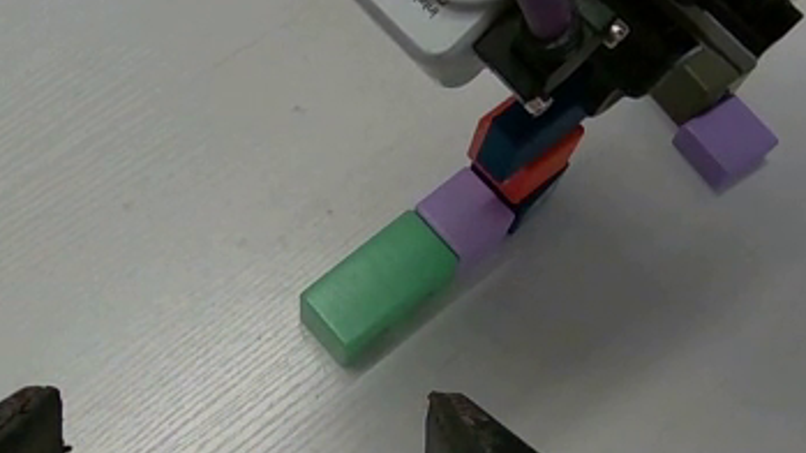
Input: How far does the green block at 405,264 extend at its longest?
Output: 2.5 inches
Input: Please check if the green block at 405,264's width goes beyond 2.7 inches. Reply YES or NO.
Output: NO
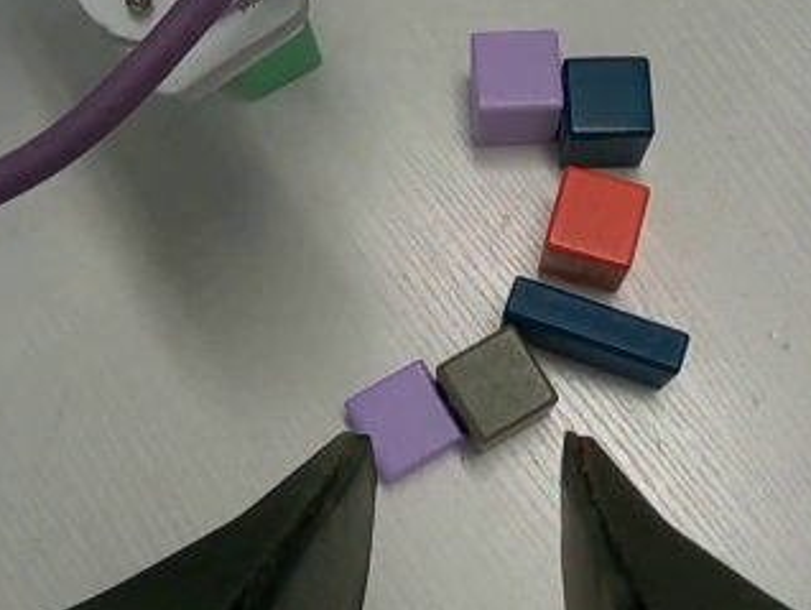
Input: Please check if the red-orange cube at 595,230's width goes beyond 2 inches. Reply YES or NO.
Output: NO
